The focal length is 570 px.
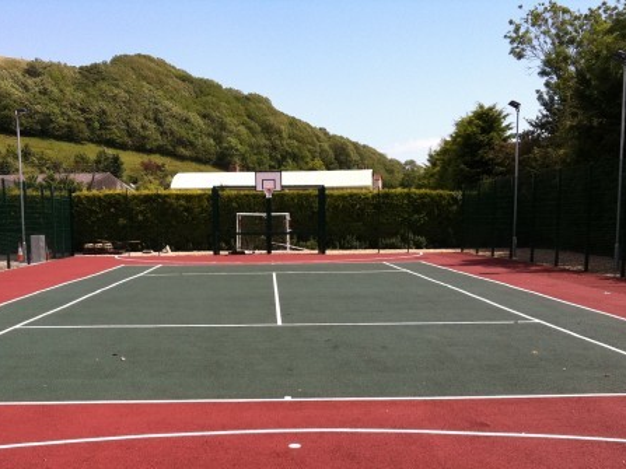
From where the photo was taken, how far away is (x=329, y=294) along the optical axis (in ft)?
44.9

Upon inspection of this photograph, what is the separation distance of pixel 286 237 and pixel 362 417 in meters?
24.2

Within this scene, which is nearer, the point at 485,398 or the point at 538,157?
the point at 485,398

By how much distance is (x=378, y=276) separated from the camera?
1773 centimetres

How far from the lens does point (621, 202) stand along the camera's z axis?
17780 millimetres

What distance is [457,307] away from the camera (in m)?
11.8

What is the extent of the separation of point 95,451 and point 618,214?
687 inches

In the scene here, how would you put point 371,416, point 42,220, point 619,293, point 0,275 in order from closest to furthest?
1. point 371,416
2. point 619,293
3. point 0,275
4. point 42,220

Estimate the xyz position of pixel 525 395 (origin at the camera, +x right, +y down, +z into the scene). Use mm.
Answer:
(2280, 1728, 6209)

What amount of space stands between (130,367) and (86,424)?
1979 mm

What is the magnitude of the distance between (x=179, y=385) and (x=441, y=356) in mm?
3544

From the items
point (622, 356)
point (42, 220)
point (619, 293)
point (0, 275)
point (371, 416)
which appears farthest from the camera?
point (42, 220)

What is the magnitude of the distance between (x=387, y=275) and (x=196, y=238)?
1387 centimetres

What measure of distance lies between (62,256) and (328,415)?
77.7ft

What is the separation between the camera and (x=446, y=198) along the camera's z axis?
30.8 metres

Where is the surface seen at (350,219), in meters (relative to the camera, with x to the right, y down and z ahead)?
(1.98, -0.81, 30.18)

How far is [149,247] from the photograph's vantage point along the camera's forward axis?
2929cm

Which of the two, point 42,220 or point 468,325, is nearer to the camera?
point 468,325

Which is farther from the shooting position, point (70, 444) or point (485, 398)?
point (485, 398)

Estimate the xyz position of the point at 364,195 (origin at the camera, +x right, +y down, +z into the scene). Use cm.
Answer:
(272, -207, 3020)

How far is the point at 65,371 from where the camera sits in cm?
705

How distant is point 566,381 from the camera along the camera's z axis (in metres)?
6.71

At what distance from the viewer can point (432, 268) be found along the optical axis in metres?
20.6
